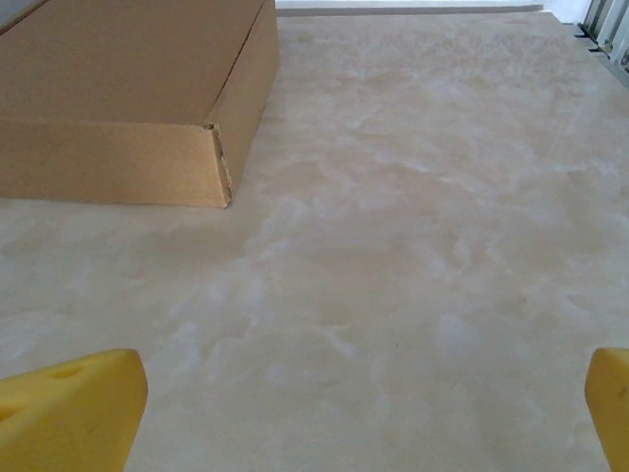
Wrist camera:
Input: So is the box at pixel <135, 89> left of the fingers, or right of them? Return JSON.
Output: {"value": "left"}
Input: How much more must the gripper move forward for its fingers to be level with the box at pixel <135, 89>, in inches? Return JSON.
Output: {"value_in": 6.3}
